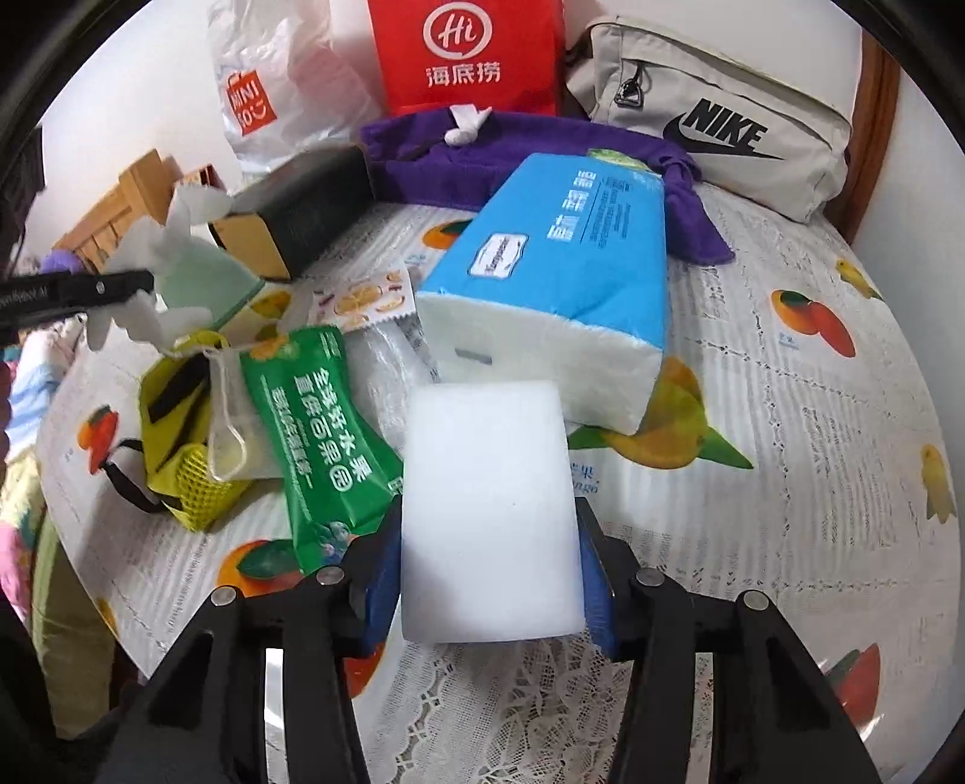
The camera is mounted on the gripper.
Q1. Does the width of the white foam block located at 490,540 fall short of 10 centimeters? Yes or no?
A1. yes

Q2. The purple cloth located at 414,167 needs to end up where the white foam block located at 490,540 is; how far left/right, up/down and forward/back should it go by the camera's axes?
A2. right 6.0 centimeters, down 22.7 centimeters and back 14.4 centimeters

